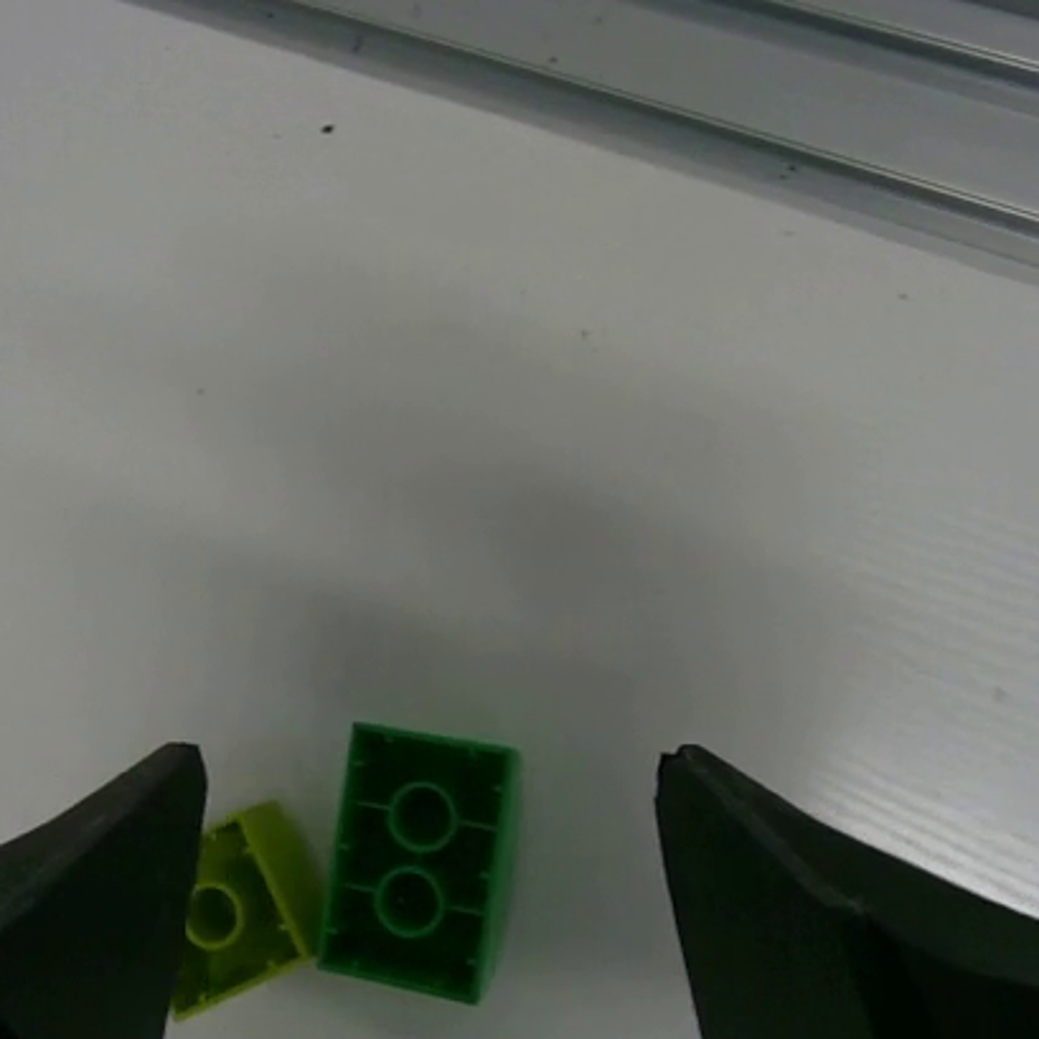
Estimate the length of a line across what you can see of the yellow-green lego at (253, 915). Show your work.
Physical span ≈ 3.7 cm
Endpoints: (240, 992), (273, 804)
Apparent span = √((273 - 240)² + (992 - 804)²) = 191 px
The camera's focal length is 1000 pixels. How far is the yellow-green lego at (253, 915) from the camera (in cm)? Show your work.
Distance = focal length · physical span / apparent span = 1000 · 3.7 / 191 = 19.4 cm
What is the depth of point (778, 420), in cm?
19.6
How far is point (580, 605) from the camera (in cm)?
20.2
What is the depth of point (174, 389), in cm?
22.4
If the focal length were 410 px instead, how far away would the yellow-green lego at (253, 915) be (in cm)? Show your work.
Distance = focal length · physical span / apparent span = 410 · 3.7 / 191 = 7.9 cm
